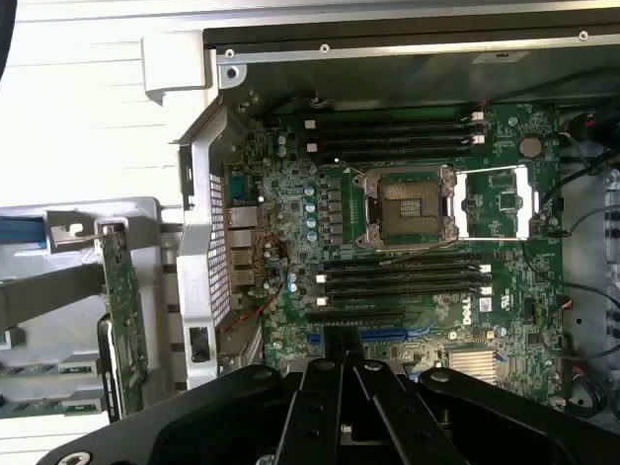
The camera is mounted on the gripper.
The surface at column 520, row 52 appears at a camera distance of 9.3 inches.
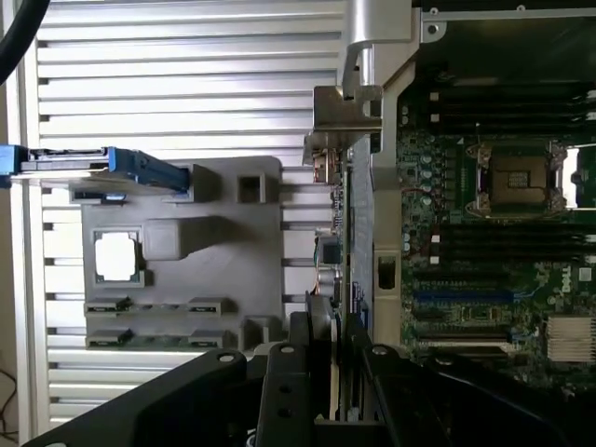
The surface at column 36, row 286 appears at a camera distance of 16.2 inches.
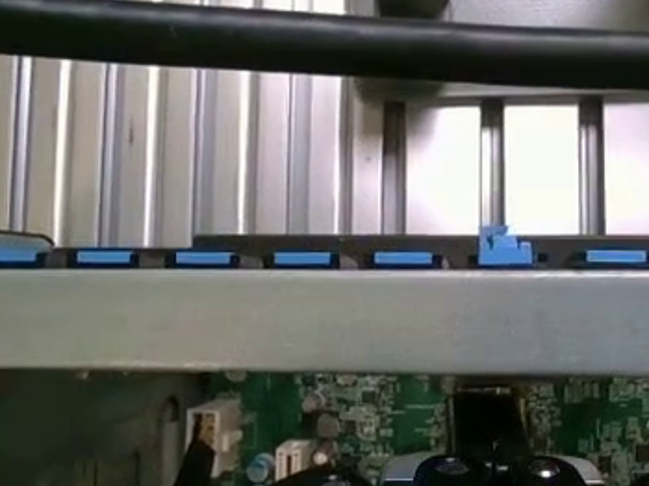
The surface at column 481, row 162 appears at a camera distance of 11.3 inches.
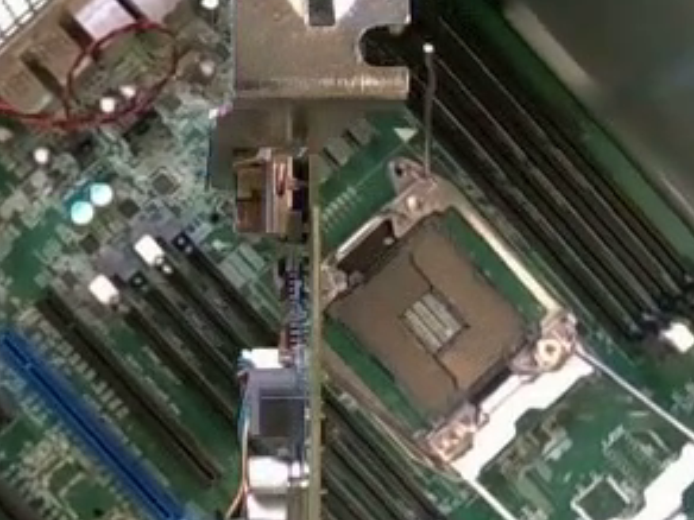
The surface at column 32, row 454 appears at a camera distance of 12.5 inches.
